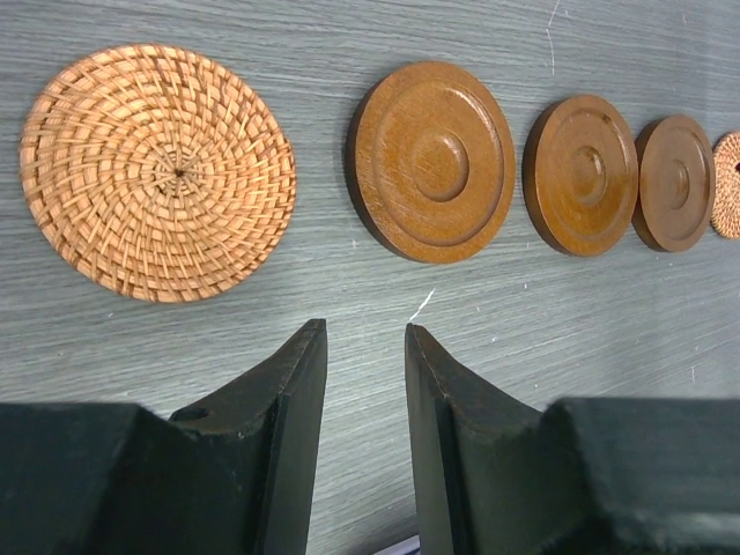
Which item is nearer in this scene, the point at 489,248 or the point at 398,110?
the point at 398,110

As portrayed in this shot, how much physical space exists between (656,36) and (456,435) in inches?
16.31

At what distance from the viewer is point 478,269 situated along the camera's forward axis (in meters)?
0.280

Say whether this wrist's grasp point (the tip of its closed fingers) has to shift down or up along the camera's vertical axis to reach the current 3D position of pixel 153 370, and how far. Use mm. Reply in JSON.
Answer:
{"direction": "down", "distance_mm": 23}

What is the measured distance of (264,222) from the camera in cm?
21.0

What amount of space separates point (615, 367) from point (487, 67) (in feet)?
0.805

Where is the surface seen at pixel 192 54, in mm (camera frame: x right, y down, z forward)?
(-76, -96, 191)

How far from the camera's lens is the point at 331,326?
0.773 ft

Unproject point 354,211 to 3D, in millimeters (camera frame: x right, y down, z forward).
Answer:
(-8, -36, 237)

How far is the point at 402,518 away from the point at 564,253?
0.665 feet

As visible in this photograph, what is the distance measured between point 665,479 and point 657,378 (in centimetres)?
42.2

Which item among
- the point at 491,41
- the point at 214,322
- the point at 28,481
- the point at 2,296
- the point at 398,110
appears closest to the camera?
the point at 28,481

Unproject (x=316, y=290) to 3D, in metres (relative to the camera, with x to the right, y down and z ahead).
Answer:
(-0.027, 0.006, 0.230)

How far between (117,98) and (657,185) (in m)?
0.368

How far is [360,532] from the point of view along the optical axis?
0.252m

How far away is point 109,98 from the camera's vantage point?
0.177 meters

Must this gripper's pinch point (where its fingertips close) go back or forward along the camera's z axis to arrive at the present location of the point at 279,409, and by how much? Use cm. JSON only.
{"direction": "back", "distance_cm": 7.2}

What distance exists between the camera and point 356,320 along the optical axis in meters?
0.242

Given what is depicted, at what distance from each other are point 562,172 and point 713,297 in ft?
0.802

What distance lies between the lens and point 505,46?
0.279 m

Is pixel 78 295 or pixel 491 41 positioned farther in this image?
pixel 491 41

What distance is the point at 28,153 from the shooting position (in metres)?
0.167

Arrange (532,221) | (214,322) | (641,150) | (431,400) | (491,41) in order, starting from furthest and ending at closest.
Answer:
1. (641,150)
2. (532,221)
3. (491,41)
4. (214,322)
5. (431,400)

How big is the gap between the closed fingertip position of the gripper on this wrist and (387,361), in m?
0.108

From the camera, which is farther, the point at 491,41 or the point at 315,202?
the point at 491,41

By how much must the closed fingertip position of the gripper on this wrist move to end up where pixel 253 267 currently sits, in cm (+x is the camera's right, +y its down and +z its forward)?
(-5.2, -2.2, 6.0)

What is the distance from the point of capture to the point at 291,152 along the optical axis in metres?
0.215
